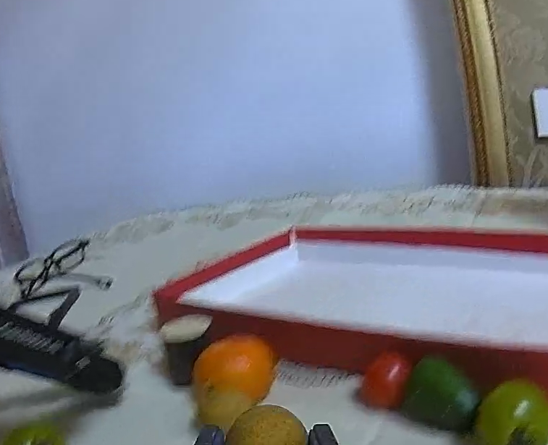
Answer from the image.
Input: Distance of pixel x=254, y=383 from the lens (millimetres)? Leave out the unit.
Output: 275
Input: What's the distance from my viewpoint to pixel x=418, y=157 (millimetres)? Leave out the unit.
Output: 1110
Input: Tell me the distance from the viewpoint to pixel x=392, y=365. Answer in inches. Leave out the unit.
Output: 10.1
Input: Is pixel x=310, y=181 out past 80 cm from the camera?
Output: yes
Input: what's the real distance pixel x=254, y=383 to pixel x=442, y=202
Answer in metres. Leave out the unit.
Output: 0.499
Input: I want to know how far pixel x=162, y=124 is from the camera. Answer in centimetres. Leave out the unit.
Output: 126.5
